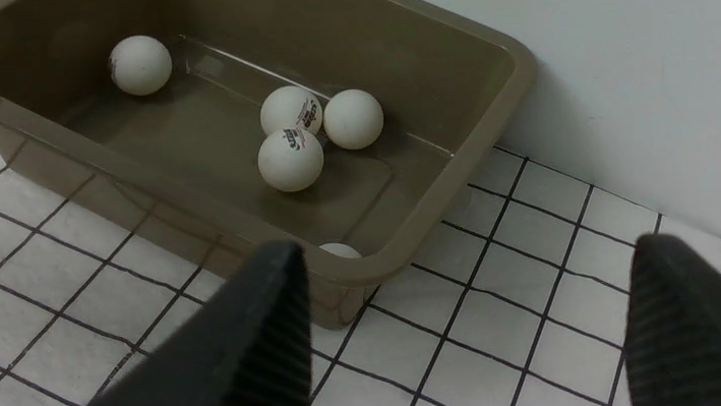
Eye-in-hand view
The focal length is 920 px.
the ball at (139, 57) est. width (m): 0.04
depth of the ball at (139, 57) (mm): 614
